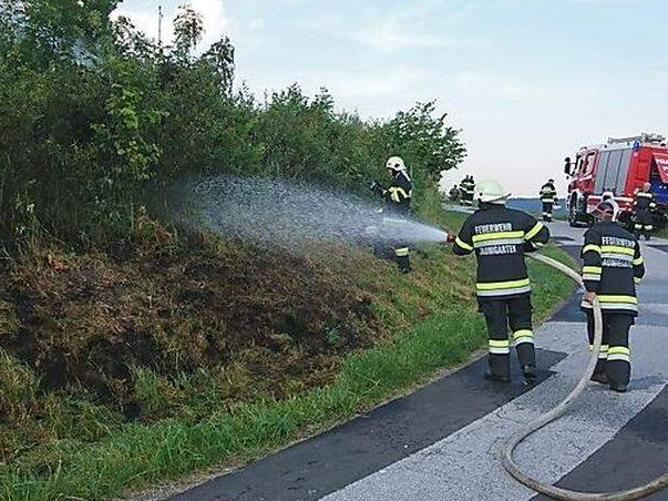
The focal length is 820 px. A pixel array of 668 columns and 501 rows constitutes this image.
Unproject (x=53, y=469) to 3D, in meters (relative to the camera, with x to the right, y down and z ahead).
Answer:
(-1.64, 1.29, 4.67)

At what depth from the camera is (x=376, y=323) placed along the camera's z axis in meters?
9.22

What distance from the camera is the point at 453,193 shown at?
30961mm

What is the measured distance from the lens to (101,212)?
26.1 ft

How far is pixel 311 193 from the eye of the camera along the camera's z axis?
13.7 meters

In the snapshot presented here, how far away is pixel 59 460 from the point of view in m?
4.73

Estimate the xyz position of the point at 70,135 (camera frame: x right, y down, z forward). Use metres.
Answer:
(-2.60, -1.14, 7.91)

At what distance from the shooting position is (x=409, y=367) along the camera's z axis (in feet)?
24.5

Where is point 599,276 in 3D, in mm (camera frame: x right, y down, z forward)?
(2400, 241, 7899)

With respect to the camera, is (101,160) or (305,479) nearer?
(305,479)

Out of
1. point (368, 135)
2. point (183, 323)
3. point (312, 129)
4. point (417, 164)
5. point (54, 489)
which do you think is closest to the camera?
point (54, 489)

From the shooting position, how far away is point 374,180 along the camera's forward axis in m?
16.6

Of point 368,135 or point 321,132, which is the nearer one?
point 321,132

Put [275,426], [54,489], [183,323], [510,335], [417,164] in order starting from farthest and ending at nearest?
[417,164]
[510,335]
[183,323]
[275,426]
[54,489]

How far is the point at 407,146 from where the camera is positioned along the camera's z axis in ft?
74.9

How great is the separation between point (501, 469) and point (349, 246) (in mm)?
7899

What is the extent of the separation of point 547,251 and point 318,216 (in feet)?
26.3

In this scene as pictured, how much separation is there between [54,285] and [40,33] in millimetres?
3091

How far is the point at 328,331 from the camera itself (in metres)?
8.22

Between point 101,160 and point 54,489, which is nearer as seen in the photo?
point 54,489

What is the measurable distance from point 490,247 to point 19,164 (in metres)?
4.36

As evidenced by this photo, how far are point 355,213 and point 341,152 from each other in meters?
1.32

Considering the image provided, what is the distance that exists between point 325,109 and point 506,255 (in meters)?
10.1
